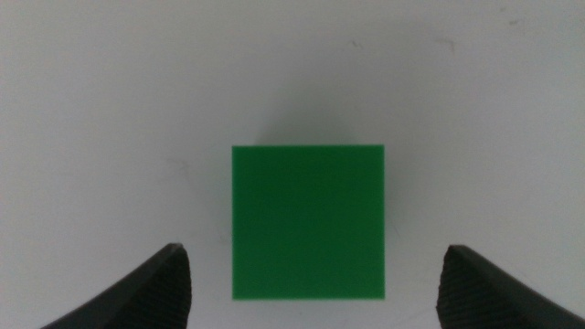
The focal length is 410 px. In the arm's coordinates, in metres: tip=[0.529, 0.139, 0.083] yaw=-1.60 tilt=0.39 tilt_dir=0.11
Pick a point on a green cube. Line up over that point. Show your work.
Green cube: at (307, 188)
Where the gripper would land: (316, 260)
Gap right in the image ~ -0.003 m
Gap up in the image ~ 0.024 m
Image right, in the arm's axes = (cos(yaw), sin(yaw)) = (cos(-1.60), sin(-1.60)) = (-0.029, -1.000)
Image up, in the arm's axes = (-sin(yaw), cos(yaw)) = (1.000, -0.029)
Move = gap right * image right + gap up * image up = -0.003 * (-0.029, -1.000) + 0.024 * (1.000, -0.029) = (0.024, 0.002) m
New position = tip + move = (0.529, 0.139) + (0.024, 0.002) = (0.553, 0.141) m
Distance to move = sqrt(0.024**2 + 0.002**2) = 0.024 m
Lined up to begin with (within 0.02 m)? 0.024 >= 0.02, so no
